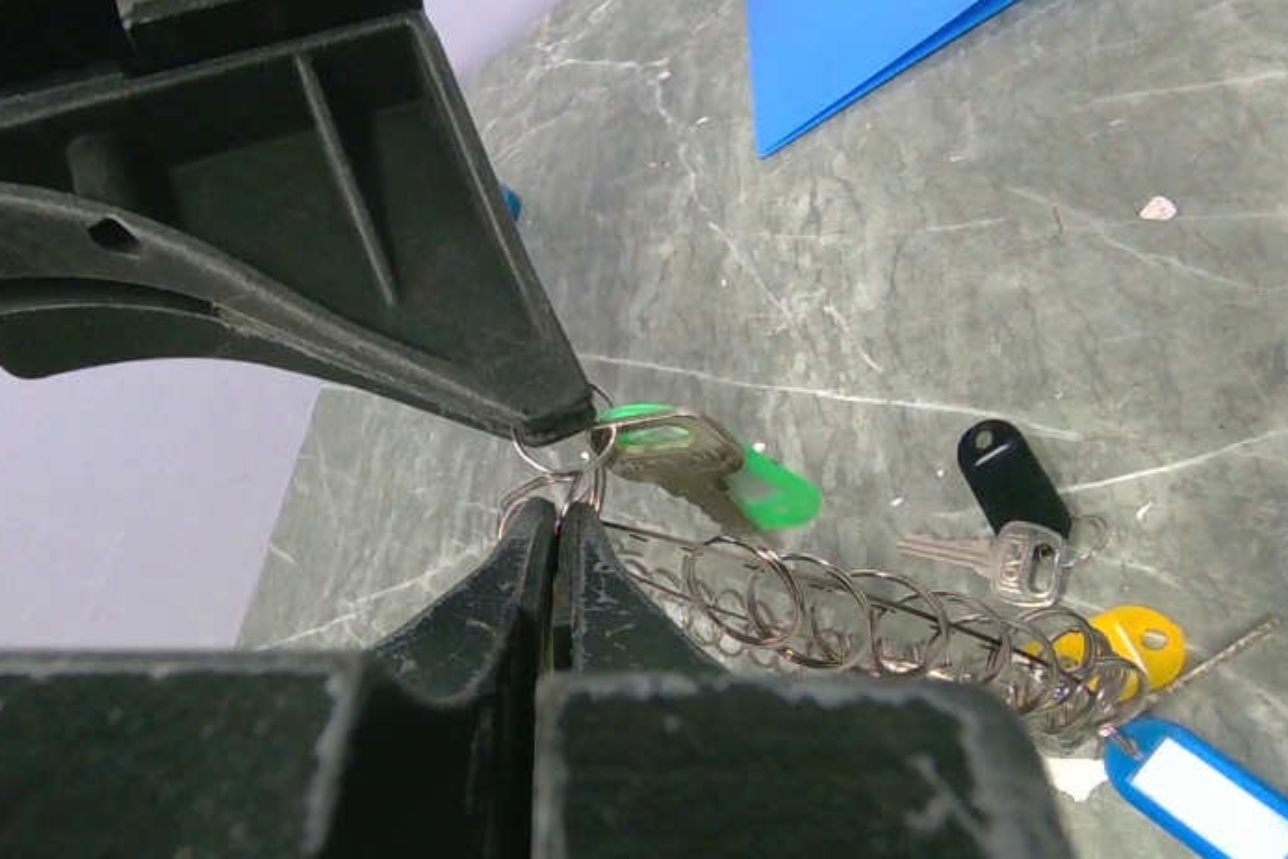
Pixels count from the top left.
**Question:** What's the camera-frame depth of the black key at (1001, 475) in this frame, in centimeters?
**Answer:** The black key at (1001, 475) appears at a camera distance of 25.3 centimeters.

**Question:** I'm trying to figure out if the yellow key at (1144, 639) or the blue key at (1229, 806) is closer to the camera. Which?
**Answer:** Looking at the yellow key at (1144, 639) and the blue key at (1229, 806), the camera sits closer to the blue key.

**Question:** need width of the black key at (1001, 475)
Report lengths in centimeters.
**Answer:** The black key at (1001, 475) is roughly 2.2 centimeters across.

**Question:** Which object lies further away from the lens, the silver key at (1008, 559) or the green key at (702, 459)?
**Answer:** Between the silver key at (1008, 559) and the green key at (702, 459), the object deeper in the scene is the silver key.

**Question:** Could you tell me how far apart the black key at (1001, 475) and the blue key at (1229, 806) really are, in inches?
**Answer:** The real-world distance between the black key at (1001, 475) and the blue key at (1229, 806) is approximately 4.1 inches.

